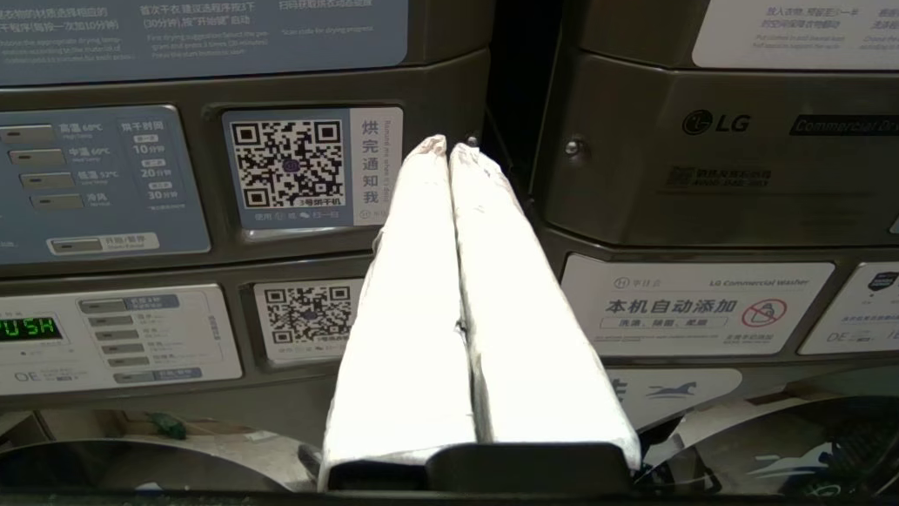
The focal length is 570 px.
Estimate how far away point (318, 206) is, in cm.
35.4
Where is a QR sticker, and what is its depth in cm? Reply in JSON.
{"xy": [288, 151], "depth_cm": 32.8}
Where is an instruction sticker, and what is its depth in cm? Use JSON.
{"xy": [702, 308], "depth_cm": 43.1}
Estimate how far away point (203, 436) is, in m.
0.518
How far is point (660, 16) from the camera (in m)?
0.296
